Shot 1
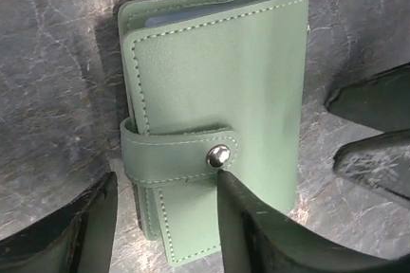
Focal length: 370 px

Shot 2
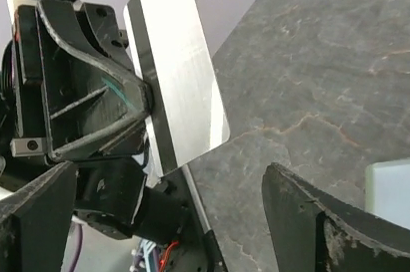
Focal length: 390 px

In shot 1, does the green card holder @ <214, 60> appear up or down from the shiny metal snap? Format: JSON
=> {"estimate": "up"}
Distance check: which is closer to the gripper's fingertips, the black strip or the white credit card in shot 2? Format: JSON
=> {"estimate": "white credit card"}
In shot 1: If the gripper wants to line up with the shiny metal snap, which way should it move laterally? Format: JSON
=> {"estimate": "right"}
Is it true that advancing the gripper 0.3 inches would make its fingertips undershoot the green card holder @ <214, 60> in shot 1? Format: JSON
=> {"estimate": true}
